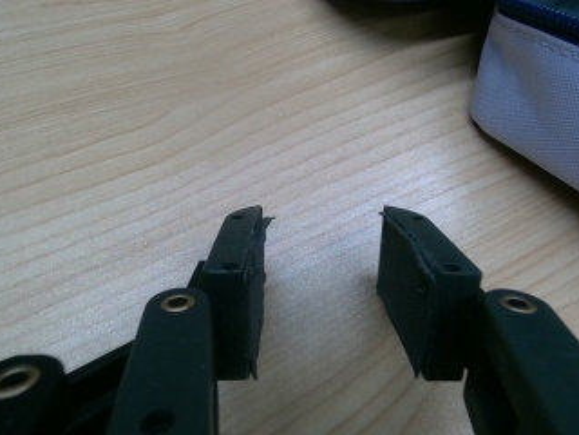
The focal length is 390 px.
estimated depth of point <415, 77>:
0.157 m.
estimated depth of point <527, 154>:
0.128 m.
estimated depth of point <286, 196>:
0.127 m.
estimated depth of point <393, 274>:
0.086 m.
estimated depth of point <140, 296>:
0.108 m.
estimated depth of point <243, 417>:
0.093 m.
